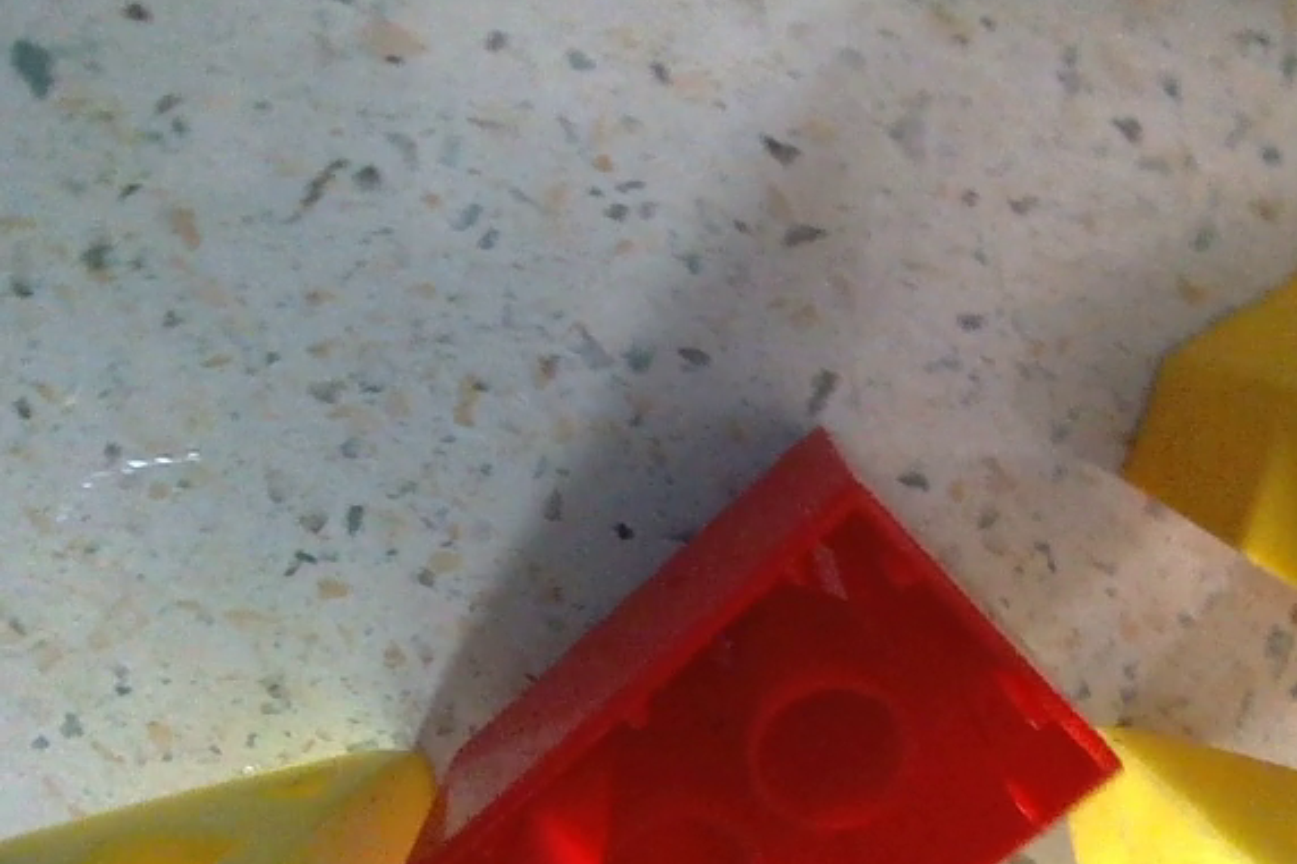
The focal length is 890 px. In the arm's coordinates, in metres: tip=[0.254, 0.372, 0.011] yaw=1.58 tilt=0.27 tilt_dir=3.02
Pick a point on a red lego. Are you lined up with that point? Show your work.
Red lego: at (760, 781)
Where the gripper would land: (742, 778)
Offset right in the picture ≈ 0.000 m
Offset up in the picture ≈ 0.014 m
Picture right, in the arm's axes = (cos(yaw), sin(yaw)) = (cos(1.58), sin(1.58)) = (-0.009, 1.000)
Picture up, in the arm's axes = (-sin(yaw), cos(yaw)) = (-1.000, -0.009)
Move = offset right × picture right + offset up × picture up = 0.000 × (-0.009, 1.000) + 0.014 × (-1.000, -0.009) = (-0.014, 0.000) m
Target = tip + move = (0.254, 0.372) + (-0.014, 0.000) = (0.240, 0.372) m
Length of the move = √((-0.014)² + 0.000²) = 0.014 m
Lined up (within 0.02 m)? 0.014 < 0.02, so yes
